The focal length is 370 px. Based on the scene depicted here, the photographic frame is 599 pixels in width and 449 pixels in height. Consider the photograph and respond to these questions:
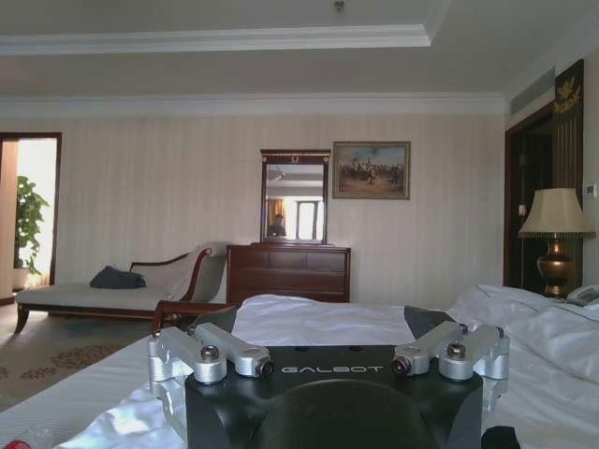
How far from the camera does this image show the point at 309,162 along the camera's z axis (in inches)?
145.31

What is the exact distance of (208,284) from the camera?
3.363 meters

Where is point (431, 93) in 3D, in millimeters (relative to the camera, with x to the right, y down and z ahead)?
(1286, -1336, 3606)

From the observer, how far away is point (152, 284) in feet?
12.183

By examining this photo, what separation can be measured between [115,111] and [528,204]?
4230 mm

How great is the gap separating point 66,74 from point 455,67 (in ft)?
11.470

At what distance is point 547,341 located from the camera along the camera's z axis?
1038 millimetres

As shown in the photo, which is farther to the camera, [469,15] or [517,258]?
[517,258]

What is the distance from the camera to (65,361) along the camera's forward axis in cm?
257.0

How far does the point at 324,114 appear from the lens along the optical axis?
3735 millimetres

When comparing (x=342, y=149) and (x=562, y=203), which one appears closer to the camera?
(x=562, y=203)

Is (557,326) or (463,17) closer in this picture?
(557,326)

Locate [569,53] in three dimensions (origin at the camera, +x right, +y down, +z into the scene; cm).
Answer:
(189.1, -123.4, 258.0)

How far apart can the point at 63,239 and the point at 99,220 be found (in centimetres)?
46.1

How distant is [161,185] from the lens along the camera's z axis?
3856 millimetres

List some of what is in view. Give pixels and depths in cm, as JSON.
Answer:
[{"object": "bed", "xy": [319, 323], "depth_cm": 132.5}]

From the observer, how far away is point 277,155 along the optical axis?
368.9 centimetres

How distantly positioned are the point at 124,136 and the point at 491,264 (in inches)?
155.99
